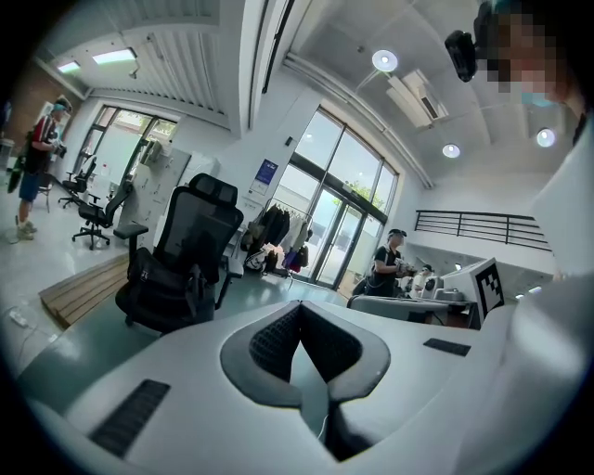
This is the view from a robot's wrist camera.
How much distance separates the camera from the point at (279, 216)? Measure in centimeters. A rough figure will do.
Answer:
263 cm
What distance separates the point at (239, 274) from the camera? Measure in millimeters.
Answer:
630 mm
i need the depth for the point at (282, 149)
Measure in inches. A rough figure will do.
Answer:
107 in
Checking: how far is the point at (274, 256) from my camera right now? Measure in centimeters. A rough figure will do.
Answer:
283 cm
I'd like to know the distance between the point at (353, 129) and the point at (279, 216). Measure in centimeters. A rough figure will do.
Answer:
364 cm
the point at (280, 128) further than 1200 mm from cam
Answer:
Yes
